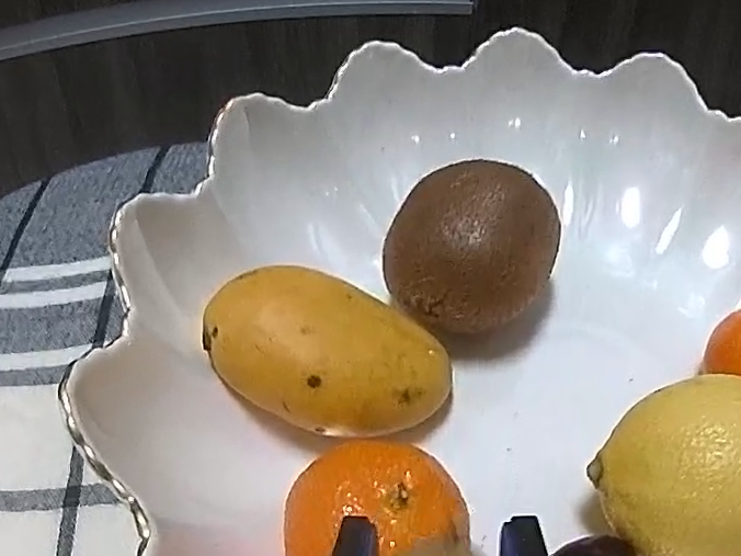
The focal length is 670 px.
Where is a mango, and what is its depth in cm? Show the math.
Pixel: (296, 340)
Opposite edges: (210, 299), (435, 411)
Size in pixels = √((435 - 210)² + (411 - 299)²) = 251 px
Actual size ≈ 7.3 cm
Depth = focal length × actual size / size in pixels = 670 × 7.3 / 251 = 19.5 cm
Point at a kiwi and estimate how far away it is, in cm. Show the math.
Pixel: (474, 241)
Opposite edges: (399, 210), (546, 283)
Size in pixels = √((546 - 399)² + (283 - 210)²) = 164 px
Actual size ≈ 5.3 cm
Depth = focal length × actual size / size in pixels = 670 × 5.3 / 164 = 21.7 cm
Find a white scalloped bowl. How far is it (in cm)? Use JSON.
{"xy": [693, 212], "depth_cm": 26.2}
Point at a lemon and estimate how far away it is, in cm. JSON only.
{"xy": [705, 474], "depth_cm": 15.8}
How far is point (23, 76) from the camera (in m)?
0.587
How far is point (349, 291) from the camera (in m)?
0.199
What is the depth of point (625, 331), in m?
0.247
